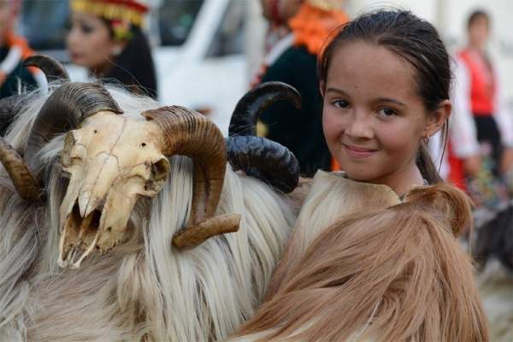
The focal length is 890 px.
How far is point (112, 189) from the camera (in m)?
2.213
